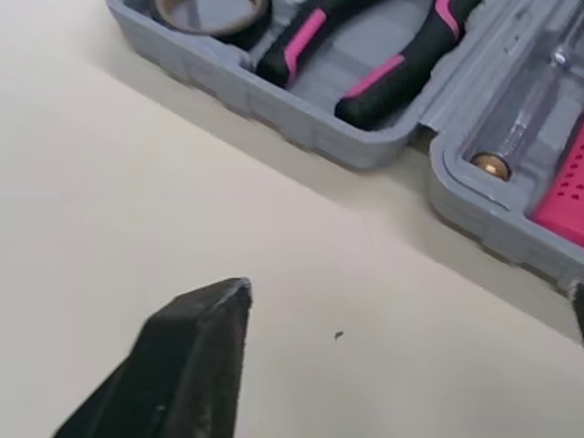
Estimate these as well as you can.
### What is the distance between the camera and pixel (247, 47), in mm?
216 millimeters

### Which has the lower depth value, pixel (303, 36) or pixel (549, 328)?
pixel (549, 328)

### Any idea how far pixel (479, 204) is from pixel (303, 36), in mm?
84 millimeters

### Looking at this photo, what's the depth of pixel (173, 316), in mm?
83 millimeters

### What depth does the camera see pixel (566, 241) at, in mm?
162 millimeters

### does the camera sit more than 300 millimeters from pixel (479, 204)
no

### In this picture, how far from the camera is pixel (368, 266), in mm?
185 millimeters

